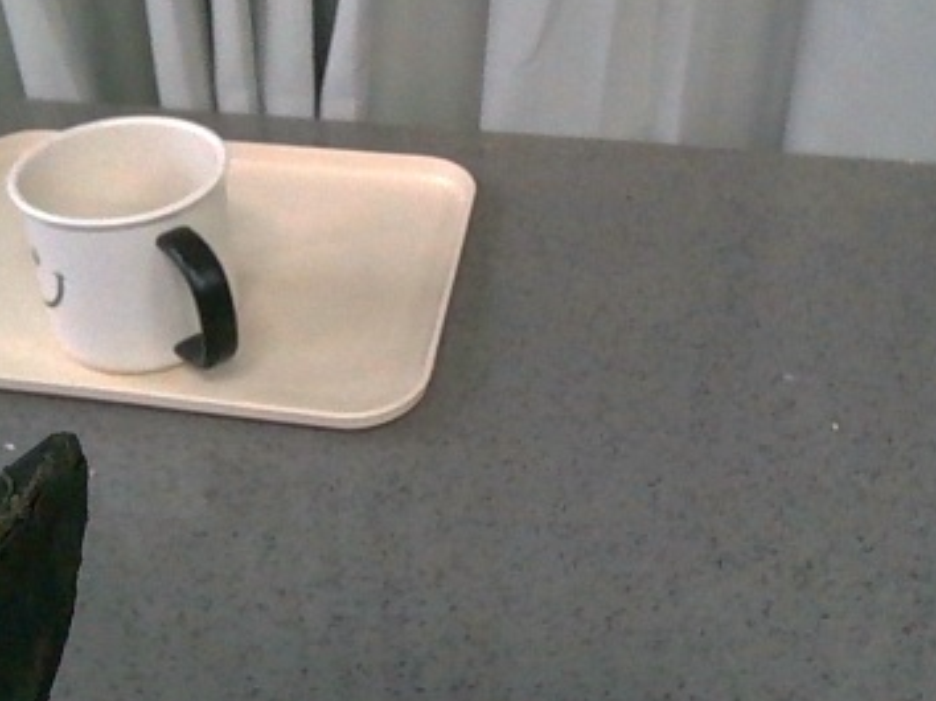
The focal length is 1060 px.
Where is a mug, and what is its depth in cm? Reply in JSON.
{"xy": [133, 223], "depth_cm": 43.2}
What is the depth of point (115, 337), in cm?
46.6
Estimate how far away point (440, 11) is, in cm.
66.1
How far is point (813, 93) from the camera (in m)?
0.622
